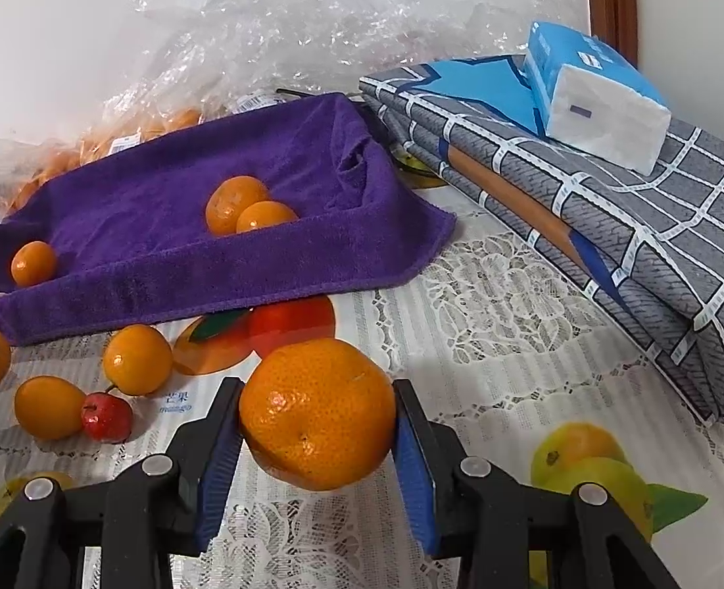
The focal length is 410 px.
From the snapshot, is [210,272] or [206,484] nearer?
[206,484]

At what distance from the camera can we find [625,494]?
109mm

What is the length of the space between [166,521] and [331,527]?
7.5 cm

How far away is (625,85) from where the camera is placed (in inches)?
7.49

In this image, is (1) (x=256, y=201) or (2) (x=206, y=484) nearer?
(2) (x=206, y=484)

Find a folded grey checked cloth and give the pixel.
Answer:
(671, 247)

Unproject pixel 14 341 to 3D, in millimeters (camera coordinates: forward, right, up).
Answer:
(195, -230, -33)

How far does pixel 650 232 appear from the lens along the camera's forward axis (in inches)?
5.35

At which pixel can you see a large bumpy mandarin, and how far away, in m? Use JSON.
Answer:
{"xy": [319, 418], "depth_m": 0.094}

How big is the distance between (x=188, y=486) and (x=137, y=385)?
0.110 m

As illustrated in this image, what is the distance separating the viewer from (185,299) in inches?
7.63

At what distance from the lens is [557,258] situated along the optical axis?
0.185 meters

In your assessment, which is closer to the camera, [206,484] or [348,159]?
[206,484]

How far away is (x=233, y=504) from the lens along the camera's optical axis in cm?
12.8

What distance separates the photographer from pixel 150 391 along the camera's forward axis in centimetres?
16.0

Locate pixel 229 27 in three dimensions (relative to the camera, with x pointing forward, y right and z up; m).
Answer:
(0.376, -0.145, 0.309)

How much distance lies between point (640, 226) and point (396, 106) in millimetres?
187

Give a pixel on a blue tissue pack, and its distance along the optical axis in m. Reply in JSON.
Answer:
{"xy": [598, 102], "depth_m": 0.205}

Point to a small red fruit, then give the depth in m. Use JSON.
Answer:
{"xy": [106, 416], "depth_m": 0.142}

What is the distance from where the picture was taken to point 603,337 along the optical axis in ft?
0.520

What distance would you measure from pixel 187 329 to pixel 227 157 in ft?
0.649
